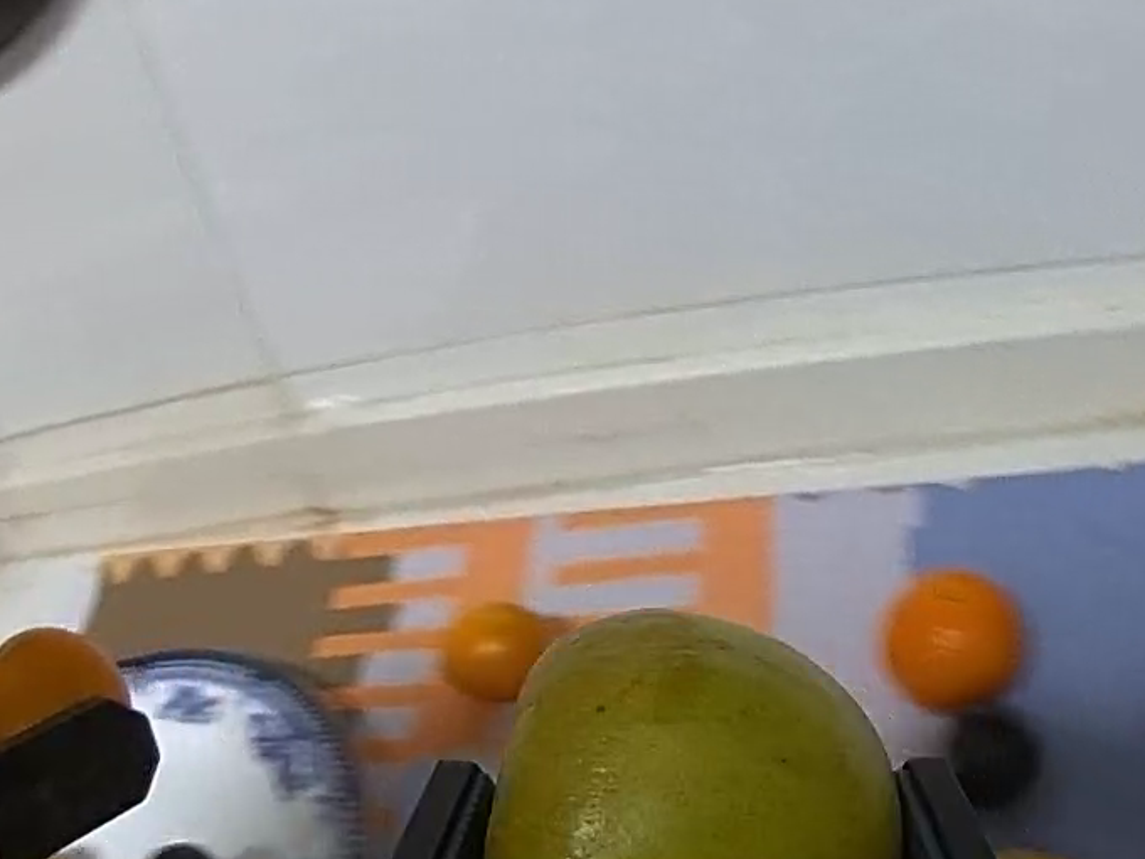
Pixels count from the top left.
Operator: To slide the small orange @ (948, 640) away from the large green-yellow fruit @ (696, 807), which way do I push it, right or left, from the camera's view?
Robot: right
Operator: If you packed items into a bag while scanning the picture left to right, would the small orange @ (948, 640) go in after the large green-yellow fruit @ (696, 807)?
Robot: yes
